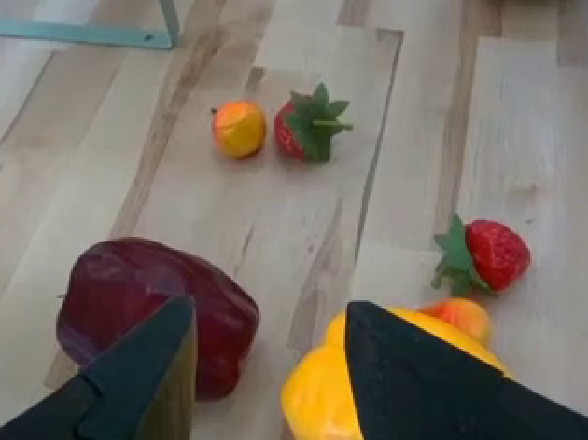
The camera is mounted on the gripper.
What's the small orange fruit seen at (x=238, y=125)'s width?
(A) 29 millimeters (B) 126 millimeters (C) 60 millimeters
A

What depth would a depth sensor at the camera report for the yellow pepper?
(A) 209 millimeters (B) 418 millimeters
A

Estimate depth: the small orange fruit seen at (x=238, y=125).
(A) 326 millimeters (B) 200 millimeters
A

